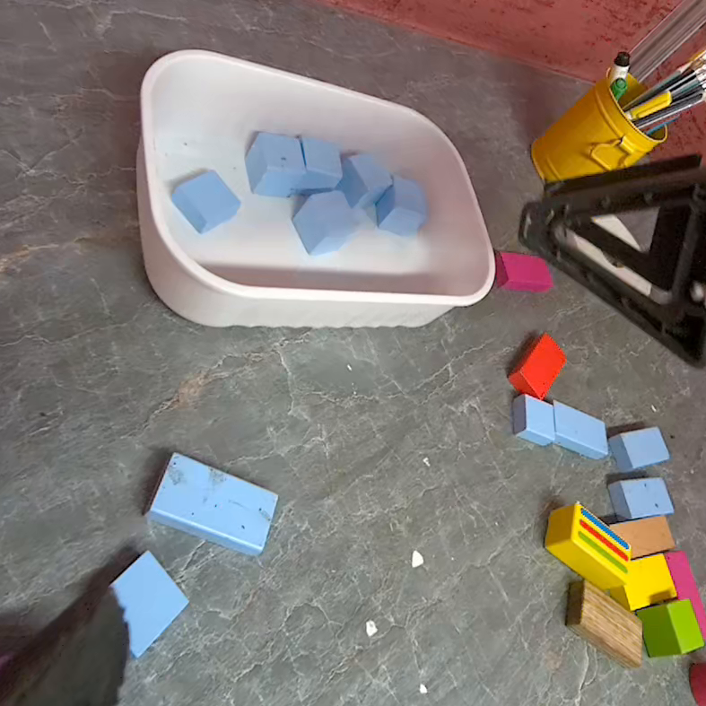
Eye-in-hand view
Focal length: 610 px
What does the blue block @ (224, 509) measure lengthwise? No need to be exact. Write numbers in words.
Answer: Six centimetres
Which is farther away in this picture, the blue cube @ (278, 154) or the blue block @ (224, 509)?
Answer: The blue cube
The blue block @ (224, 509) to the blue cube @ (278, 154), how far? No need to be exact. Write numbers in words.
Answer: Twenty-two centimetres
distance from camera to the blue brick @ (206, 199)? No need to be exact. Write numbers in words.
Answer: Thirty-nine centimetres
